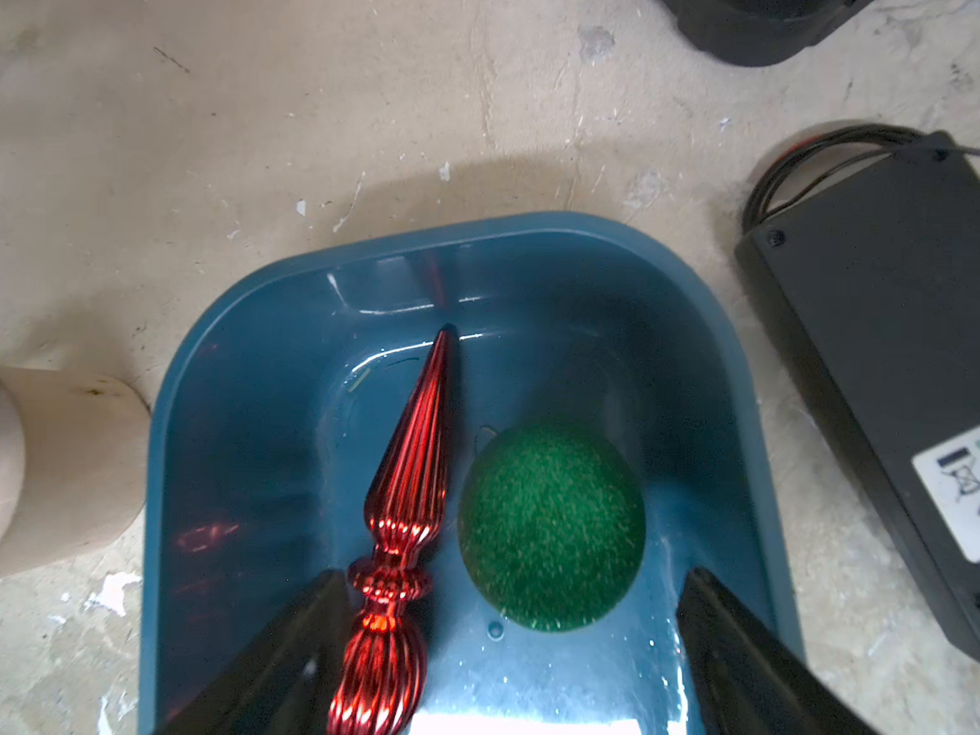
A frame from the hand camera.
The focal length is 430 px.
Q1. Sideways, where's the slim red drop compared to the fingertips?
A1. left by 0.043 meters

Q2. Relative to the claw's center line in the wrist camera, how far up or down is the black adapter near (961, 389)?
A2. up by 0.022 meters

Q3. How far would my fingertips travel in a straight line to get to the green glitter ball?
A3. 0.026 meters

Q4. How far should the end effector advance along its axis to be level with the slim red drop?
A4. 0.014 meters

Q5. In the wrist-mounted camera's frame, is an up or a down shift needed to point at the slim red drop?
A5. down

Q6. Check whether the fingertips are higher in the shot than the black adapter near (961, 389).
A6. no

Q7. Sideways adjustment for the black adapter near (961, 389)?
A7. right by 0.133 meters

